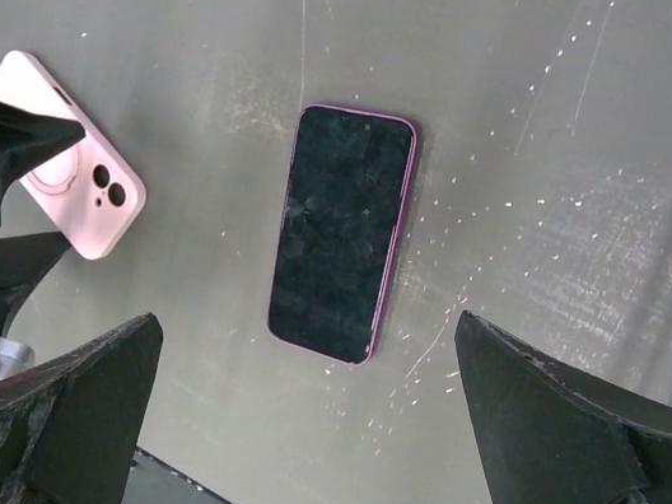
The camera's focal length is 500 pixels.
Of the spot at pixel 308,486 and the spot at pixel 429,164, nearest the camera position is the spot at pixel 429,164.
As far as I can tell, the spot at pixel 87,390 is 9.9 cm from the camera.
The distance between the camera and the spot at pixel 486,211 comes out to 26.8 cm.
A straight line from the spot at pixel 429,164 to the spot at pixel 61,378 would be 22.1 cm long.
The photo places the spot at pixel 401,499 at a depth of 31.4 cm.
The photo places the spot at pixel 61,378 at a depth of 9.2 cm.
The depth at the spot at pixel 587,349 is 26.3 cm.
